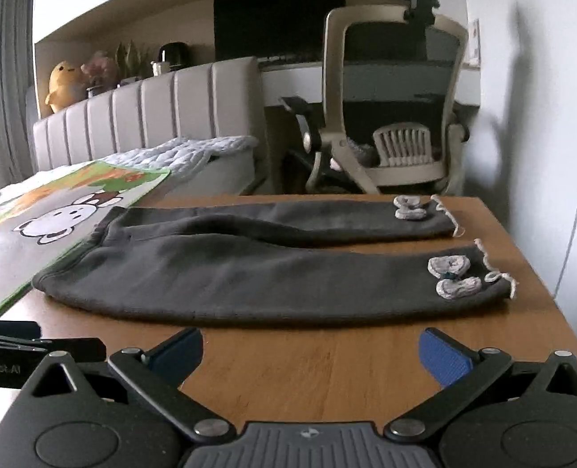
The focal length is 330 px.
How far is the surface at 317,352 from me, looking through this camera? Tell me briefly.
Maybe 200 millimeters.
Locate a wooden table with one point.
306,372
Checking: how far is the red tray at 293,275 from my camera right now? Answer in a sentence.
There isn't a red tray in this view.
